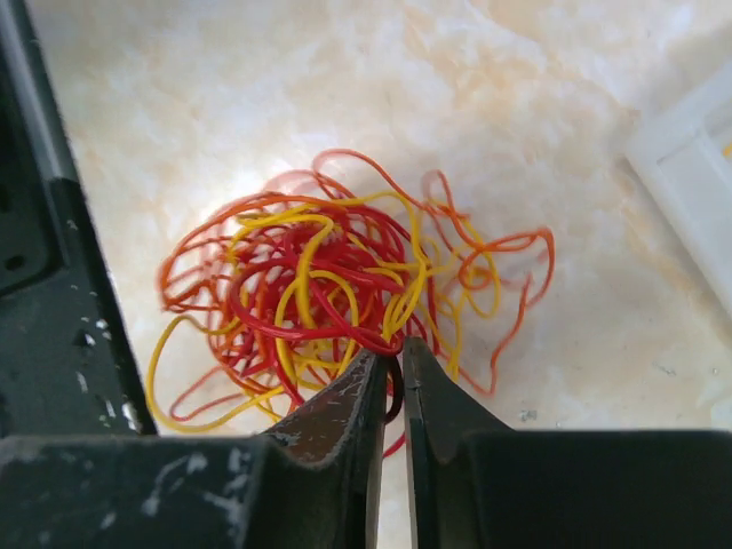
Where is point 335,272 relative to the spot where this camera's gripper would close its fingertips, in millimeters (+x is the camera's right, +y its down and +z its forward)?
(-21, -22, 46)

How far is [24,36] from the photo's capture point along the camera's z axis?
0.947 ft

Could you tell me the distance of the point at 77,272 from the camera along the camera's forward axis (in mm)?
262

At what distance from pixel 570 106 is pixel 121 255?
0.235 metres

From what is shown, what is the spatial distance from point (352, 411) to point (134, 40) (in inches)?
10.60

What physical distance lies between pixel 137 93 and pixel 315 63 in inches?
3.81

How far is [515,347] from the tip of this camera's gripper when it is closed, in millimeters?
93

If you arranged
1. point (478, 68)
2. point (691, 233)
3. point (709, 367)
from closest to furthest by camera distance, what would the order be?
1. point (691, 233)
2. point (709, 367)
3. point (478, 68)

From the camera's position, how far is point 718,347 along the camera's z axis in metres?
0.204

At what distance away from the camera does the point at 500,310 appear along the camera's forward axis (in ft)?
0.734

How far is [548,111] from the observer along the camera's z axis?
0.764 ft

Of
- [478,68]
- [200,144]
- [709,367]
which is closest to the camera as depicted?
[709,367]

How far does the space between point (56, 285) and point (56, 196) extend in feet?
0.155

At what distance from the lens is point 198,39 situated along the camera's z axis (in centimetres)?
27.1

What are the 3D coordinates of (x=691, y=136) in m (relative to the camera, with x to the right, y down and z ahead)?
(0.123, -0.052, 0.176)

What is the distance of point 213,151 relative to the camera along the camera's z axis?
0.260 metres

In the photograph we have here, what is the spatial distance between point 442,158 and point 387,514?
0.548 feet

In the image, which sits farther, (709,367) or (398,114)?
(398,114)

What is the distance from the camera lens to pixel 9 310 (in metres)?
0.262

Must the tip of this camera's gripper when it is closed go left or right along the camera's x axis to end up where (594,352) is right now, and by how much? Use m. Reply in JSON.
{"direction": "right", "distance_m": 0.093}

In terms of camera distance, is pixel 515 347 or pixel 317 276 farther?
pixel 515 347

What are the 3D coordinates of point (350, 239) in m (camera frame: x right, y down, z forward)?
(-0.006, -0.015, 0.211)

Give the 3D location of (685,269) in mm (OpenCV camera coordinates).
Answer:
(145, -2, 211)

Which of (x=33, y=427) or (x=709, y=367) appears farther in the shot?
(x=33, y=427)

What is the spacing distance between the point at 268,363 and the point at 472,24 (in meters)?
0.192

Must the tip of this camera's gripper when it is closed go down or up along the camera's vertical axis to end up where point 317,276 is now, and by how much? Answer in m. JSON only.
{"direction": "up", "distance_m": 0.021}

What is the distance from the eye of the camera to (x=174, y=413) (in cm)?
24.5
